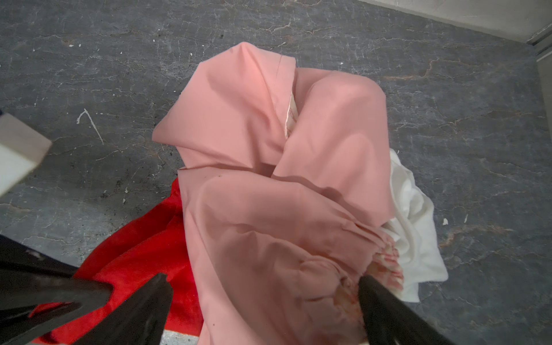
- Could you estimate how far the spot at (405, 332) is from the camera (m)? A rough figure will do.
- 0.06 m.
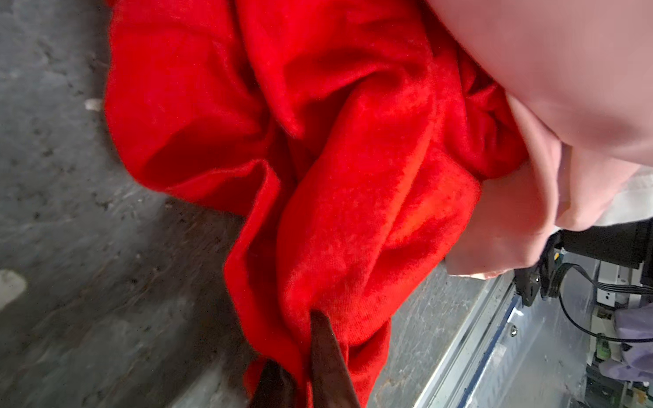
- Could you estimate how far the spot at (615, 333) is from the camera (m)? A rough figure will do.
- 0.64 m.
